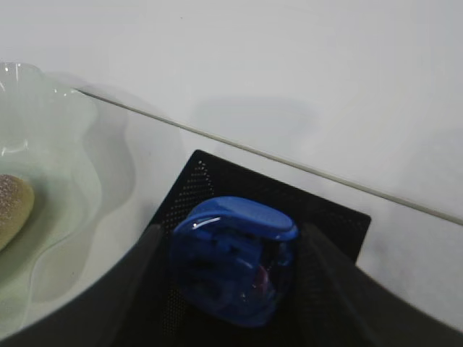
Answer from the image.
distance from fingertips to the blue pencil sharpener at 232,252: 12 mm
